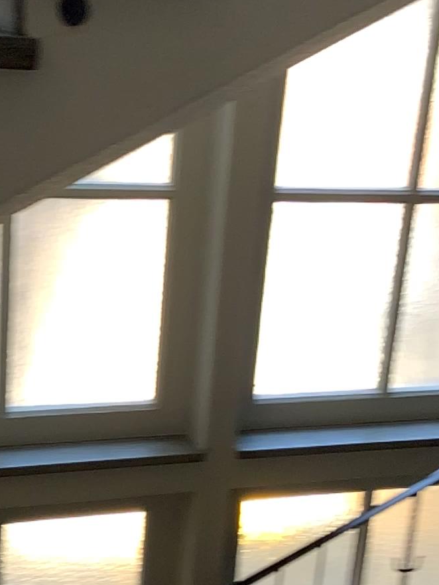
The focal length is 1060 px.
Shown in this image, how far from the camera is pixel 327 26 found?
74.2 inches

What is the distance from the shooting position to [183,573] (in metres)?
4.25

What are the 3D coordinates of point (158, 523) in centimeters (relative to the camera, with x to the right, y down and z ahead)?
(-24, 92, 420)

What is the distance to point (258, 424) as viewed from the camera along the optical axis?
4253 millimetres

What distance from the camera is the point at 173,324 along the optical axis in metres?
4.09

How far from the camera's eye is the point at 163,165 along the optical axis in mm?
3945

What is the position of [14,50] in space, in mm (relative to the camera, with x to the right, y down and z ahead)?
(-325, -382, 1675)

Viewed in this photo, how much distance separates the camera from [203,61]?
5.93 ft

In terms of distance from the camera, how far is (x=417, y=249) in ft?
14.3

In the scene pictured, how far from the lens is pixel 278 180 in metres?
4.03

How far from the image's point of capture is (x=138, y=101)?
179 cm

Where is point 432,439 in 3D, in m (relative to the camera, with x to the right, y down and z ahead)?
(0.90, 0.62, 4.50)

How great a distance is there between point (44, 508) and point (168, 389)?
662 millimetres
